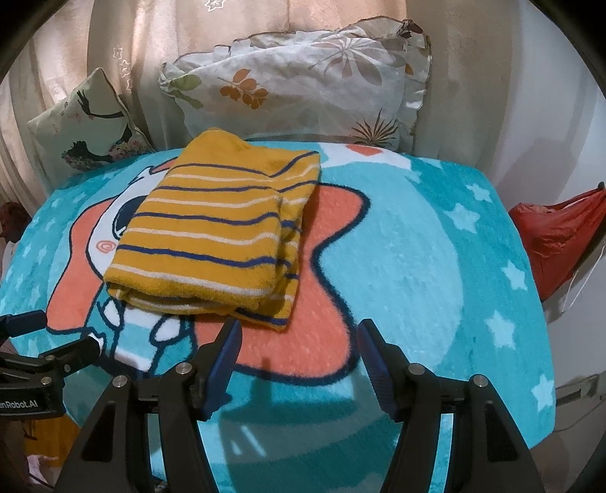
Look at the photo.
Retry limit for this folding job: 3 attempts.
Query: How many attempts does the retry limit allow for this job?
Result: 3 attempts
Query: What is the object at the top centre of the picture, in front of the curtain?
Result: It is a pale pillow with a floral and leaf pattern.
Query: What's the front-to-back distance from the surface at (479, 371) to the cartoon blanket located at (416, 247), relative to the camera? In centimeters, please. Answer in JSON.
Result: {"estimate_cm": 8.4}
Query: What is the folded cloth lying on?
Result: A blanket with a cartoon design
Query: distance from camera to the striped garment located at (215, 231)? In centimeters, please. Answer in JSON.
Result: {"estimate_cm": 18.5}
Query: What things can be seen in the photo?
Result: Folded striped cloth, cartoon blanket, pillows, curtain, red fabric, black gripper
